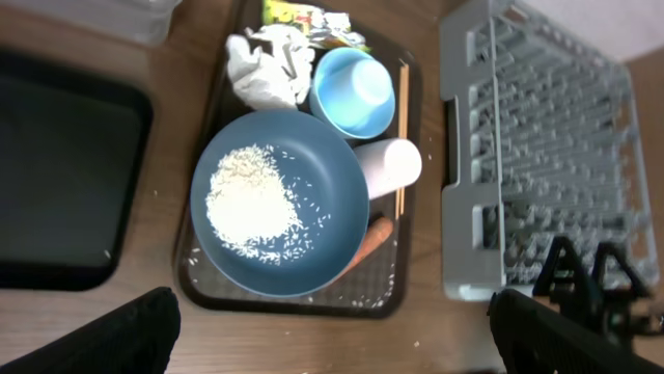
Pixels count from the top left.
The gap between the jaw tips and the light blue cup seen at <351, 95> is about 32.2 cm.
